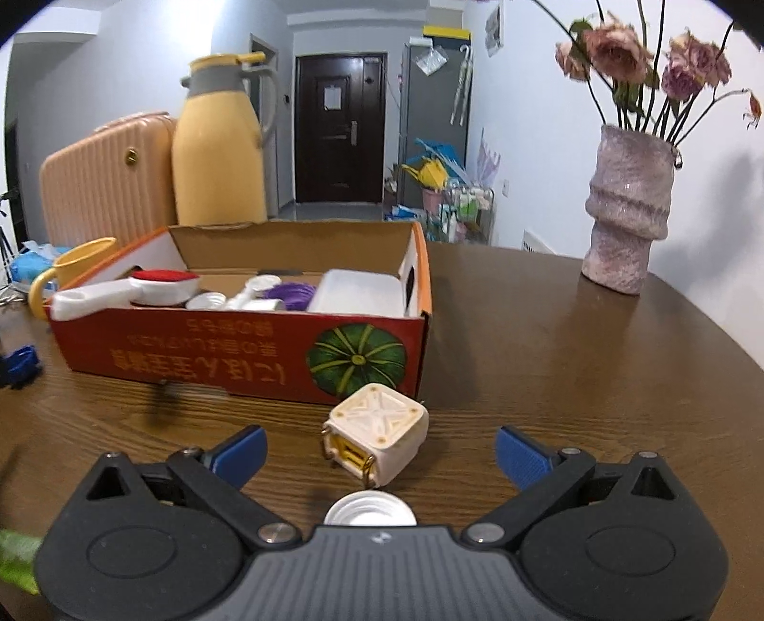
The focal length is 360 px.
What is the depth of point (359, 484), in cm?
18.1
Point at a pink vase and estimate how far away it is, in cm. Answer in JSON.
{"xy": [632, 182], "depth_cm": 34.9}
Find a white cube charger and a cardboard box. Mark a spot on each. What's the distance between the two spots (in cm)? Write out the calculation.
White cube charger: pixel (375, 432), depth ≈ 17.1 cm
Cardboard box: pixel (250, 354), depth ≈ 20.9 cm
Gap in the image plane ≈ 8.6 cm
Depth gap = 20.9 - 17.1 = 3.8 cm
Straight-line distance = √(gap in the image plane² + depth gap²) = √(8.6² + 3.8²) = 9.4 cm
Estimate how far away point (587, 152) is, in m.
0.83
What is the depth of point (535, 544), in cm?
5.0
